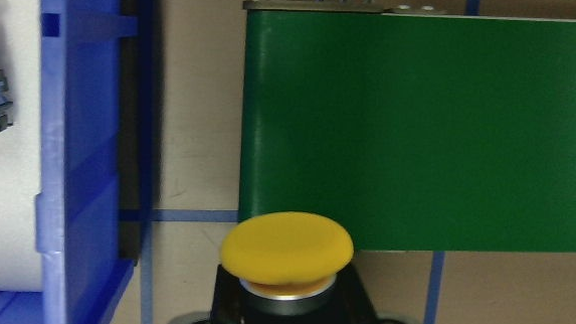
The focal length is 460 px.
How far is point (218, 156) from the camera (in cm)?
35.6
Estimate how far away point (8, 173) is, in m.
0.338
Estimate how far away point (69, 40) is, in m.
0.222
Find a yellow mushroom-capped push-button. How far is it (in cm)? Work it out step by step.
Pixel: (277, 248)
Edges: (221, 249), (353, 249)
Size in pixels = 353 - 221 = 132 px
Physical size ≈ 4.3 cm
Distance from the camera = focal length * physical size / size in pixels = 460 * 4.3 / 132 = 15.0 cm
